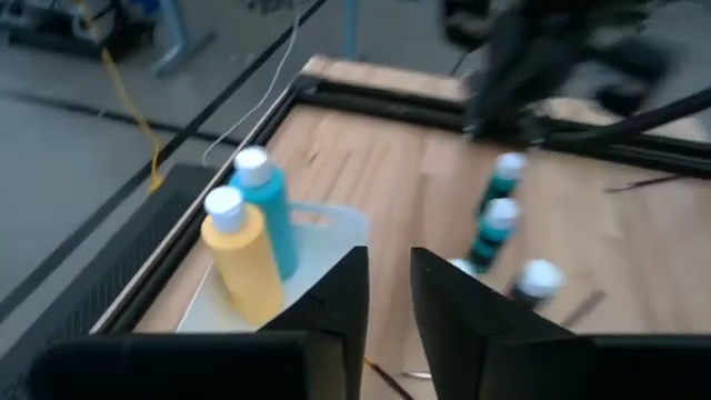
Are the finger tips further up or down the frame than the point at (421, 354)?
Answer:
The finger tips are further up in the frame.
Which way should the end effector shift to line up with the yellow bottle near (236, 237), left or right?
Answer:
Looks like left.
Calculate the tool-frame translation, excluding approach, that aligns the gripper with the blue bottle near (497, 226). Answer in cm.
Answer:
The sideways and vertical offset from the gripper's axis to the blue bottle near (497, 226) is 13.2 cm right and 9.3 cm down.
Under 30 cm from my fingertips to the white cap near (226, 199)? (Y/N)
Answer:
Y
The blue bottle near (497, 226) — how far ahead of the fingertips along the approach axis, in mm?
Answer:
245 mm along the approach axis.
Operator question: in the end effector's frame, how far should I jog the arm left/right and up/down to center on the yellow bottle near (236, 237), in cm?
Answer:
Move the gripper 10.5 cm left and 6.3 cm down.
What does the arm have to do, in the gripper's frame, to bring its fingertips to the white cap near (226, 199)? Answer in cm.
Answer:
Using the gripper's own axes, the move from the fingertips to the white cap near (226, 199) is 11.0 cm left, 3.4 cm down and 15.7 cm forward.
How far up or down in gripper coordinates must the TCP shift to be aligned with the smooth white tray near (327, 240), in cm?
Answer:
Shift 14.2 cm down.
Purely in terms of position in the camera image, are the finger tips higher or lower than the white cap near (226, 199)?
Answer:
The finger tips are lower in the camera image.
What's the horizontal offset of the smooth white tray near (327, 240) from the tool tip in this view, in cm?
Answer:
That's 5.0 cm left.
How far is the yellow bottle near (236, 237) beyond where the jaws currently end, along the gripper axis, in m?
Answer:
0.154 m ahead.
